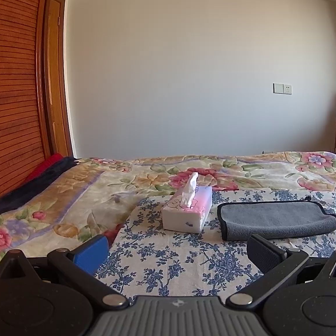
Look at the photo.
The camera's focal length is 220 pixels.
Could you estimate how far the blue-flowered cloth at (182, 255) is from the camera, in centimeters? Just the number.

39.2

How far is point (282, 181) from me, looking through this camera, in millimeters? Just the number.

755

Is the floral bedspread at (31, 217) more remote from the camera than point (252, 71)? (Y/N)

N

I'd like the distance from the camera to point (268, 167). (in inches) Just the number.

36.1

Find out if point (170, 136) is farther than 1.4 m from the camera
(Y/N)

Y

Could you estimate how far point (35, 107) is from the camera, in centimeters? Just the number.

83.1

